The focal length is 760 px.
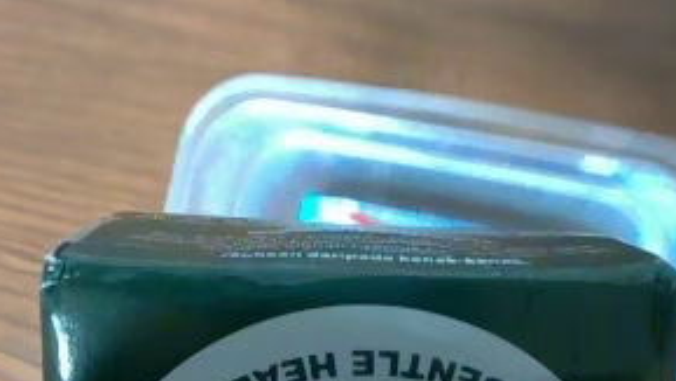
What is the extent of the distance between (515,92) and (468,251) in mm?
210

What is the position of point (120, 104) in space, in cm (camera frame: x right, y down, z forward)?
(-8.6, -3.4, 30.7)

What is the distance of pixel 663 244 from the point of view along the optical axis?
0.847ft

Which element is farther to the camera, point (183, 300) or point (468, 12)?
point (468, 12)

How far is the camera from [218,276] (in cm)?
6.9

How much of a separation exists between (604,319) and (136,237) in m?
0.05

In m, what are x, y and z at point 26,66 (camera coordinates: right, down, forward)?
(-0.128, -0.050, 0.318)

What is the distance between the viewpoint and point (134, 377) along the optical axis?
0.226 feet

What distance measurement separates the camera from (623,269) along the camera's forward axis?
0.07 metres

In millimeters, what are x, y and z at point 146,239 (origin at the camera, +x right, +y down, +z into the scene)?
(-20, 5, 79)

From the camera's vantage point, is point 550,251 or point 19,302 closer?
point 550,251

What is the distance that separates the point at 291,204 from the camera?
11.19 inches

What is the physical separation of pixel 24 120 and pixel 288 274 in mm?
277

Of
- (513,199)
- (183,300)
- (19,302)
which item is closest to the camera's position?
(183,300)

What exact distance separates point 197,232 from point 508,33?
0.718 ft

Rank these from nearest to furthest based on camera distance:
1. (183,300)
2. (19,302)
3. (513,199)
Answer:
1. (183,300)
2. (513,199)
3. (19,302)

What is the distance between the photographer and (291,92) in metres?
0.29

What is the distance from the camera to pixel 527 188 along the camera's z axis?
26.9cm

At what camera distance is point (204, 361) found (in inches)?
2.70

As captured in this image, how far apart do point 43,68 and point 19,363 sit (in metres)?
0.12

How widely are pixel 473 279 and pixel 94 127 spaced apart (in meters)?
0.27

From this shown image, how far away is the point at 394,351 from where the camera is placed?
0.07m
